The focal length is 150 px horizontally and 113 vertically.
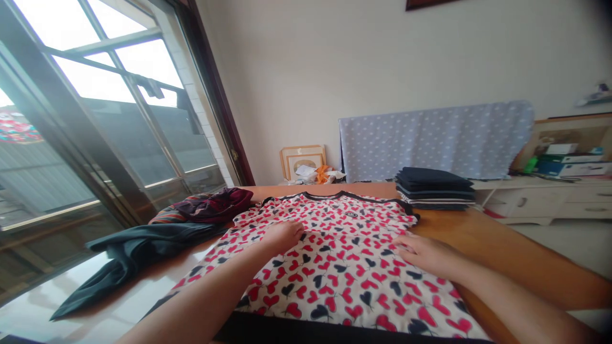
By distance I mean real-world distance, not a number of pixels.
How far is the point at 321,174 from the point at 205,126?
1179 millimetres

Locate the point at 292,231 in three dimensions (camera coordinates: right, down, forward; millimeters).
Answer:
(-39, 190, 392)

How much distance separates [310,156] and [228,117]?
2.795 feet

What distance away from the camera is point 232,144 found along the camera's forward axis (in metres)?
1.380

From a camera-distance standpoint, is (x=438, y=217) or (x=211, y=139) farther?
(x=211, y=139)

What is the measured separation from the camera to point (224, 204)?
2.062ft

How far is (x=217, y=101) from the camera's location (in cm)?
120.6

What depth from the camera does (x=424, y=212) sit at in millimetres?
529

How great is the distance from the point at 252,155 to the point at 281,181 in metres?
0.498

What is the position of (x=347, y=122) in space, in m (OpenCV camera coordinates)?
(0.313, -0.563, 1.200)

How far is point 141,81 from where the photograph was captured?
1606mm

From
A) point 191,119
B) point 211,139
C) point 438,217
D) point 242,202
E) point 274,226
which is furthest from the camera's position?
point 191,119

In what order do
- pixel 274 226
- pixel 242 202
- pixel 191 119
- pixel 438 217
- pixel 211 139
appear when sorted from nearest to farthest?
pixel 274 226, pixel 438 217, pixel 242 202, pixel 211 139, pixel 191 119

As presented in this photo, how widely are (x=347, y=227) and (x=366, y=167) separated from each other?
104.0 centimetres

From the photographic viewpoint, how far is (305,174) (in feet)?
4.990

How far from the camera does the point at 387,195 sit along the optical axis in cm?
67.9

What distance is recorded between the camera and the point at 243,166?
1541 mm

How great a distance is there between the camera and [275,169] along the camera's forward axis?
5.678ft

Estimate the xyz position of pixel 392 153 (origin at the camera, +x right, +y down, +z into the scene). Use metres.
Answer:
(0.737, -0.261, 1.316)

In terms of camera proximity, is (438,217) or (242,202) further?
(242,202)

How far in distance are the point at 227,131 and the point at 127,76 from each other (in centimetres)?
141.9

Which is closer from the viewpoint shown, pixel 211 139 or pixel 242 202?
pixel 242 202

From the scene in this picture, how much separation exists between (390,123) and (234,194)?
1272 millimetres
